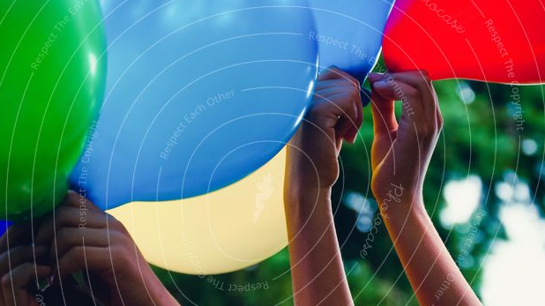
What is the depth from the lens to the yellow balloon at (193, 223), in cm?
103.5
